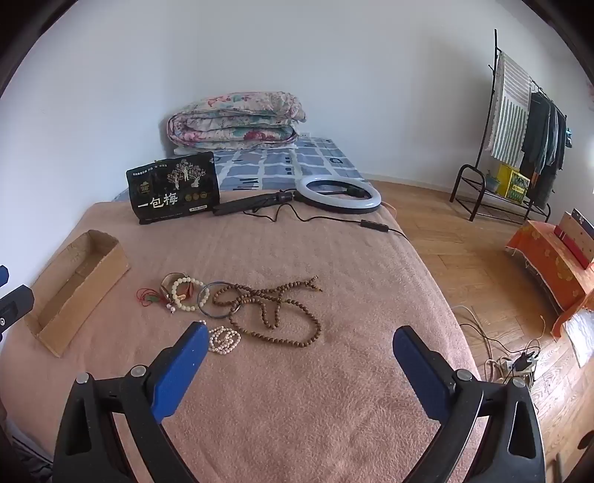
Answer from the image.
Q: how far between point (329, 395) and point (408, 156)
(Unit: cm)
A: Around 187.7 centimeters.
Q: What's the as-the-crow-flies distance from point (167, 114) to point (314, 84) in cm?
A: That's roughly 98.1 centimeters.
Q: I need to know which of point (329, 395) and point (455, 148) is farther from the camera.
A: Looks like point (455, 148).
Q: Range to point (167, 114) in cm?
A: 95.3 centimeters.
Q: How far is point (280, 206) from where the picture was taken in cm?
A: About 56.4 centimeters from the camera.
